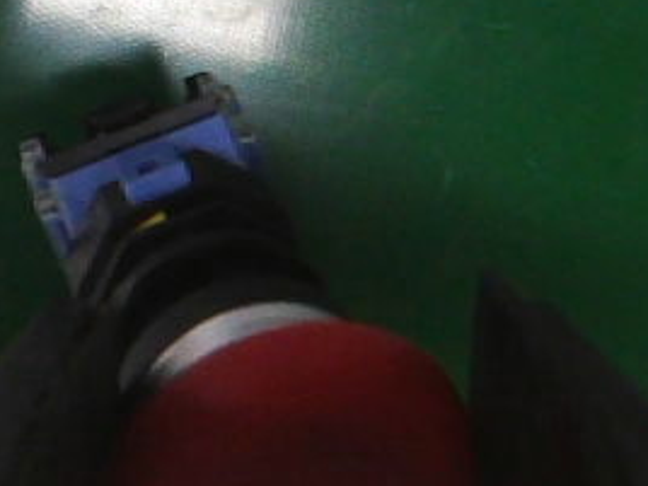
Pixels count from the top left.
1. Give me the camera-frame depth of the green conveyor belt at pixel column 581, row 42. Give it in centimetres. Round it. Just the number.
22
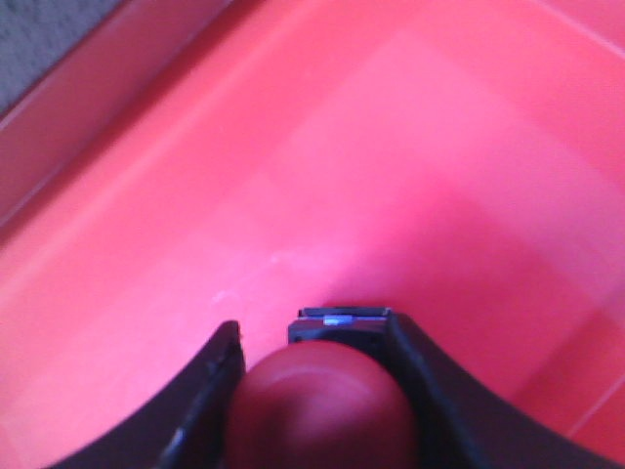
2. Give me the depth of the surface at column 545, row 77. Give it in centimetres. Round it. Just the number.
18
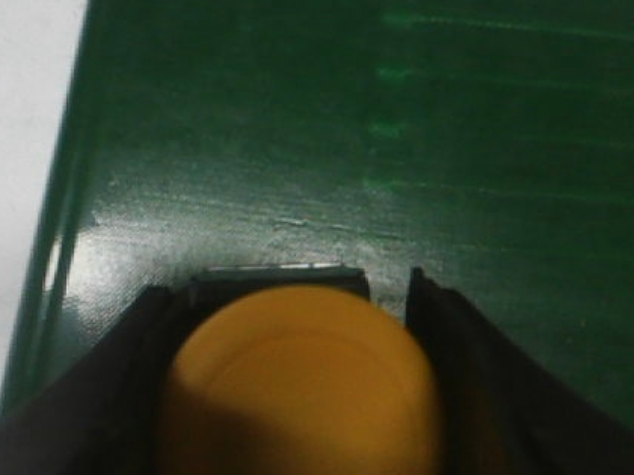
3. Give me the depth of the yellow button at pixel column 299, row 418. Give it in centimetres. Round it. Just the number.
10
